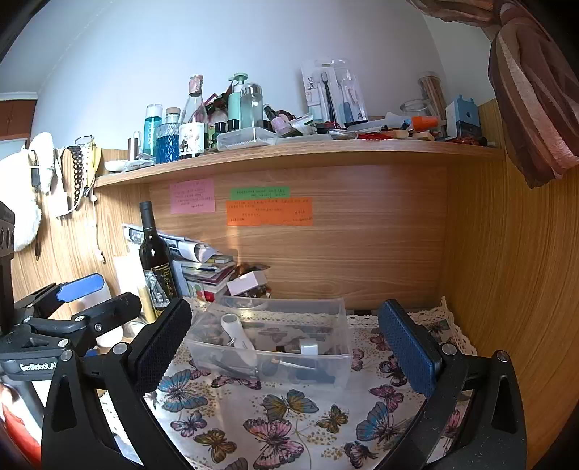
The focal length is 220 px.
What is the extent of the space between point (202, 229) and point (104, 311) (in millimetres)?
471

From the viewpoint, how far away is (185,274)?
446mm

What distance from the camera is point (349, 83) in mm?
357

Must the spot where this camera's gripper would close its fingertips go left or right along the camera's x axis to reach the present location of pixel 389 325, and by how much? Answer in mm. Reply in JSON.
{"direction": "right", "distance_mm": 49}

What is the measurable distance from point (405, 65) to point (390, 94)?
106 millimetres

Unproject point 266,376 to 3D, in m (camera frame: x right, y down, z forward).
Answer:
(-0.028, 0.207, 0.293)

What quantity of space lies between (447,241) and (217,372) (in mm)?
521

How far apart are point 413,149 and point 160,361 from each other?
295mm

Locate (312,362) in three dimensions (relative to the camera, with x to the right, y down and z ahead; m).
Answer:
(0.037, 0.166, 0.268)

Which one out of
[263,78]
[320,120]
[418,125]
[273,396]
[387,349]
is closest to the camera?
[418,125]

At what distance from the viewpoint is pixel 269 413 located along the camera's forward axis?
0.778 feet

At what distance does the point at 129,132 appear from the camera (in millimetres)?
543

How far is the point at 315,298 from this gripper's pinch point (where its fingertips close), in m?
0.42

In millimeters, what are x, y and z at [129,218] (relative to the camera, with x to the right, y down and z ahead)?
(-411, -57, 483)

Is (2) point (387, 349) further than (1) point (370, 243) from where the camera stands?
No

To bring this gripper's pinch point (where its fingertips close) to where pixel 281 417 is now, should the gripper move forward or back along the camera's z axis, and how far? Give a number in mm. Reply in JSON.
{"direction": "forward", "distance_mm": 102}

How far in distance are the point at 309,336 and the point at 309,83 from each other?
50.7 cm

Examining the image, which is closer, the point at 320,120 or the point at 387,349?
the point at 387,349

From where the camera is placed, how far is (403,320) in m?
0.09

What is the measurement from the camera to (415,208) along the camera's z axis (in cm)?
41.9

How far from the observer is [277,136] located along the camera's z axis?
0.26 m

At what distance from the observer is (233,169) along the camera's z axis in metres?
0.41

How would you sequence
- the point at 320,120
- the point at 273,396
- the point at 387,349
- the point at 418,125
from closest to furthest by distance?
the point at 418,125, the point at 273,396, the point at 387,349, the point at 320,120

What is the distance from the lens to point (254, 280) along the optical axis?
471 mm

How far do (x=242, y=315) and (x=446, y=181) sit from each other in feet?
1.74

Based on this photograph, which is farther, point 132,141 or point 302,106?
point 302,106

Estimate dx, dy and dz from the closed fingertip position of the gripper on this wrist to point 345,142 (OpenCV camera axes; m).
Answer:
(0.069, -0.150, 0.105)
